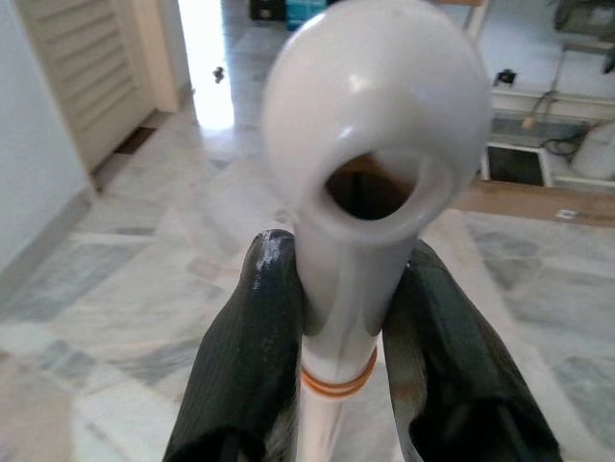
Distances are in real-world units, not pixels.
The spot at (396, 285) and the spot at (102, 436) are 93.5 centimetres apart.
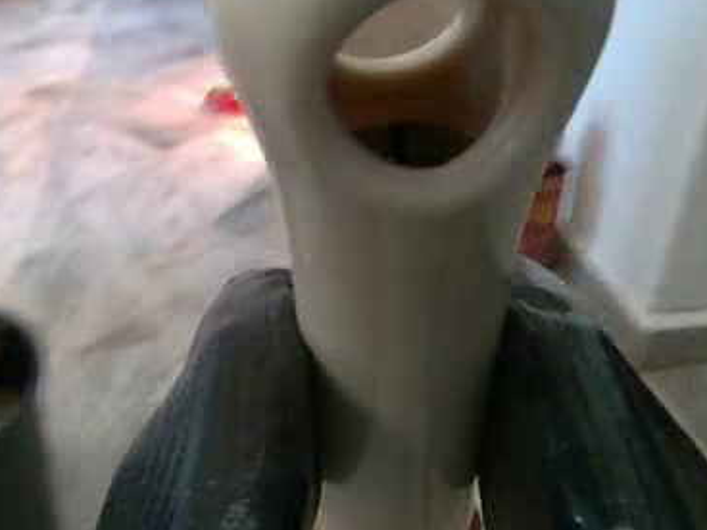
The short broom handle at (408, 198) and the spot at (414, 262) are 0.6 centimetres apart.
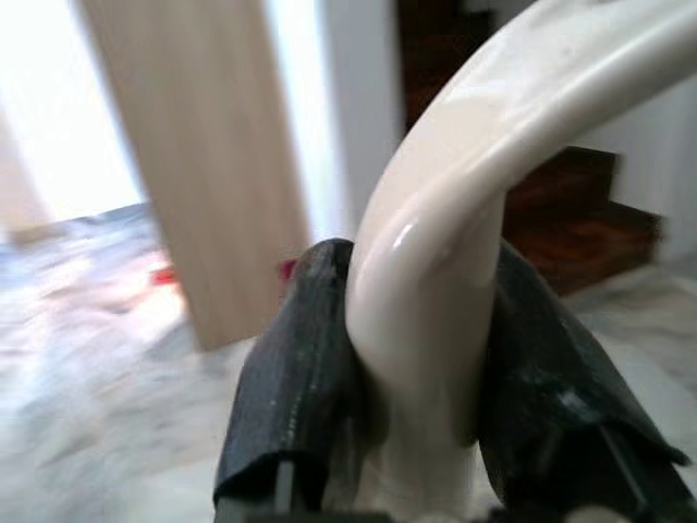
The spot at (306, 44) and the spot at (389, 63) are 17.8 centimetres apart.
